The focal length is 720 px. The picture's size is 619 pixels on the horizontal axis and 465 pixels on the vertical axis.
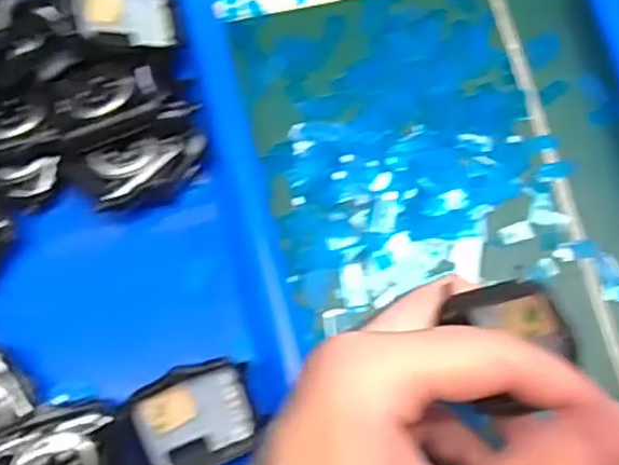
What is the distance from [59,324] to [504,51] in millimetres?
227

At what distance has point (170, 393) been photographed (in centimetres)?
27.8

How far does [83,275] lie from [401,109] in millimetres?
153

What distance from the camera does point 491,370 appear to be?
7.56 inches

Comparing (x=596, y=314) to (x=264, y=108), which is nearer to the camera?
(x=596, y=314)

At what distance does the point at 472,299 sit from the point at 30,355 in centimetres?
18.5

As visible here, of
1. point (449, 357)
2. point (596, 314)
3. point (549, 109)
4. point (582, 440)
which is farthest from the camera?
point (549, 109)

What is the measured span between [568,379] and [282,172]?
16.2cm

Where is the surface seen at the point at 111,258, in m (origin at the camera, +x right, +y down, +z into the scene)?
(-0.081, 0.010, 0.312)

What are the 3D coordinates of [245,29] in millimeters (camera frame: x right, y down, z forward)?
(-29, -96, 338)

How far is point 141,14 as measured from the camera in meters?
0.313

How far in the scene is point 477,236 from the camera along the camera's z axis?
30.1 cm

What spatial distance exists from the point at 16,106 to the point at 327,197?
133 millimetres

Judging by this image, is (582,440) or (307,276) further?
(307,276)

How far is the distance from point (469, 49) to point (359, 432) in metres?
0.208

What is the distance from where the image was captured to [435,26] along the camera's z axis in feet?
1.083

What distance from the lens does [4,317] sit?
30.7 cm

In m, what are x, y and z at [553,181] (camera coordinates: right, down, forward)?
(0.108, -0.023, 0.307)

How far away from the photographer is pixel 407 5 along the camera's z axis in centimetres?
33.4

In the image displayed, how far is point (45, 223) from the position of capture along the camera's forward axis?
1.020 feet

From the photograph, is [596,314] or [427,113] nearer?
[596,314]

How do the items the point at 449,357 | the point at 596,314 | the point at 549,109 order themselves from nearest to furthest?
the point at 449,357 → the point at 596,314 → the point at 549,109

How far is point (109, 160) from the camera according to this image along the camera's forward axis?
0.970 ft
